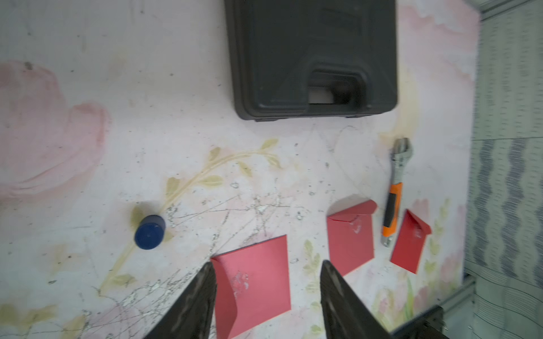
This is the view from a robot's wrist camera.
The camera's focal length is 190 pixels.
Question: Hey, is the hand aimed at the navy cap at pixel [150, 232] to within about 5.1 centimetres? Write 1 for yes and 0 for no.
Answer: 0

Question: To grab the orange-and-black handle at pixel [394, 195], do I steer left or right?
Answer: Right, judging by the image.

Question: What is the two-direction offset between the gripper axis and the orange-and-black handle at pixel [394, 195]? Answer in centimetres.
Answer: You'd move 24 centimetres to the right and 13 centimetres down.

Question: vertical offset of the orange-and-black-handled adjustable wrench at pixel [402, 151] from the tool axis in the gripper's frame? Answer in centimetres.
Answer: Move 6 centimetres down.

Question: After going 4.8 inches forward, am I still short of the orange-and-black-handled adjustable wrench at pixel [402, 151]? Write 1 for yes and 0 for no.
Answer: 1

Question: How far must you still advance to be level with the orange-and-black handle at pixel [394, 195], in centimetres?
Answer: It's 24 centimetres.

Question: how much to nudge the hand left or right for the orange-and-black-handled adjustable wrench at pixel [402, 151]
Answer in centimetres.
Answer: Probably 26 centimetres to the right.

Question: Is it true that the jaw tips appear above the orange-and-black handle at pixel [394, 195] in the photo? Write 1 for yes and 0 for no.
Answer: 0.

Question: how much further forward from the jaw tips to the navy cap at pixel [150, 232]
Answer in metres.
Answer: Something like 0.07 metres.

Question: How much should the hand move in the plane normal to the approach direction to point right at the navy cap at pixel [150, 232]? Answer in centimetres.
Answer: Aligning the claw with the navy cap at pixel [150, 232] in the tool frame takes 11 centimetres to the left and 5 centimetres down.

